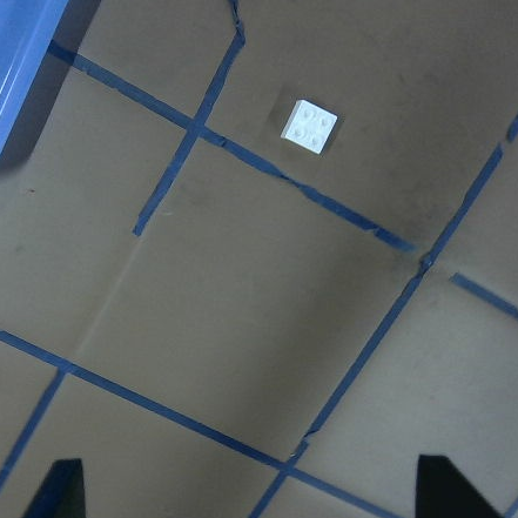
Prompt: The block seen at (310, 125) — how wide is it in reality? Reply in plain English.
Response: The block seen at (310, 125) has a width of 34 millimetres.

